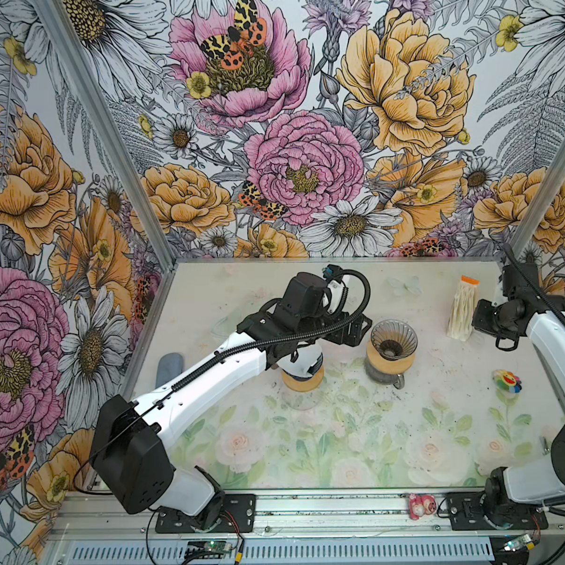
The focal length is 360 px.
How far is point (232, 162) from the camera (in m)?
1.00
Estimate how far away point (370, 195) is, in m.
1.09
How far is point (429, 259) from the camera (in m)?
1.30
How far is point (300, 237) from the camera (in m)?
1.21
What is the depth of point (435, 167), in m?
1.02
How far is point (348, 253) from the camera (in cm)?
127.1
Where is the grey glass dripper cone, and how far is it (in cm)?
(397, 340), 89.7 cm
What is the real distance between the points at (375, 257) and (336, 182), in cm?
33.8
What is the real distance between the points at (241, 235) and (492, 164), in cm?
80.1
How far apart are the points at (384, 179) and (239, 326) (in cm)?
69.1
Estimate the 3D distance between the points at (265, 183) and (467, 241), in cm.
70.5
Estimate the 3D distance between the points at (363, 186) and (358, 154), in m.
0.10
